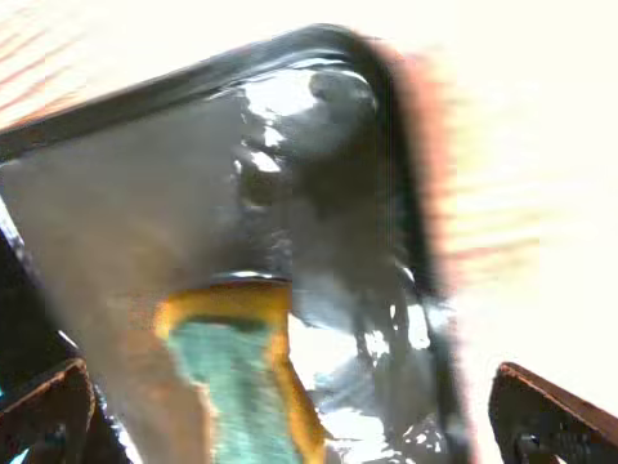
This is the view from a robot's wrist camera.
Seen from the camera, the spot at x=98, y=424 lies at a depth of 21cm.
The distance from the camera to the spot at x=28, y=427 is 7cm.
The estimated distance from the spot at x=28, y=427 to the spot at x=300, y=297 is 12cm.
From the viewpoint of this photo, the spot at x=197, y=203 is 17cm away.
